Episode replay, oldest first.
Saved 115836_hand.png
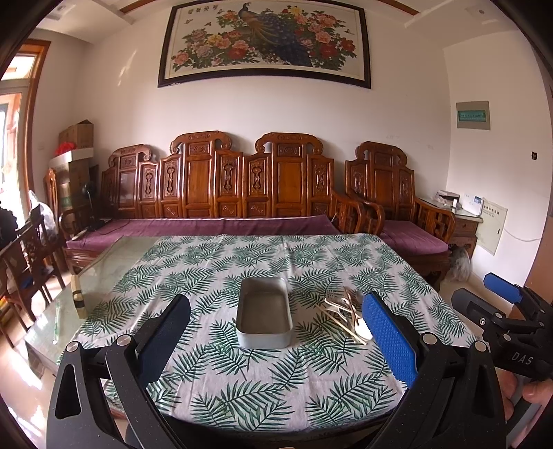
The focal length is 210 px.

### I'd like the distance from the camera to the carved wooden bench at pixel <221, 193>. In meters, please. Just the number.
1.572

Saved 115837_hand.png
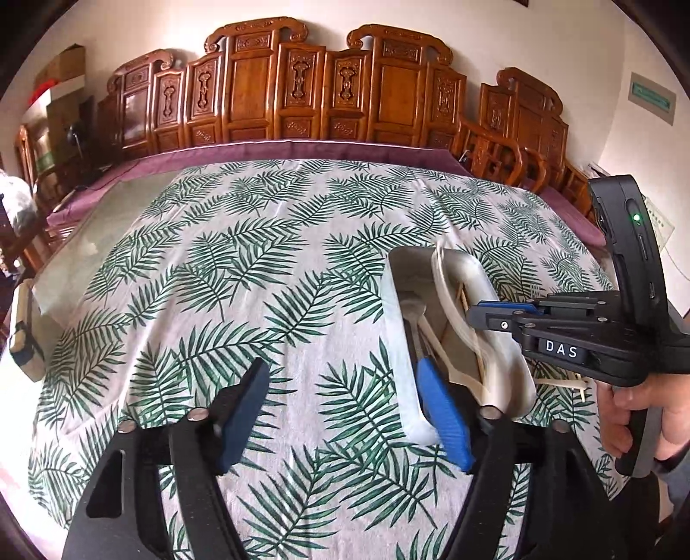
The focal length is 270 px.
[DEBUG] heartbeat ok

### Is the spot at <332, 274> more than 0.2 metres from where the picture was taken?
yep

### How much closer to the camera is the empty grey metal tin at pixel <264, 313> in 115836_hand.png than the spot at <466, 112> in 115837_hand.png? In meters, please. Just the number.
0.521

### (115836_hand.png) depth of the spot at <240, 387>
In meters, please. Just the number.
0.325

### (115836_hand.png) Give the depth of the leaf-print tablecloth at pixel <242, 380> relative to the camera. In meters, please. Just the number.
0.340

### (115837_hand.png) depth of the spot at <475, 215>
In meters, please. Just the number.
0.491

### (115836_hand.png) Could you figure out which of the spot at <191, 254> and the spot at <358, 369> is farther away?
spot at <191, 254>

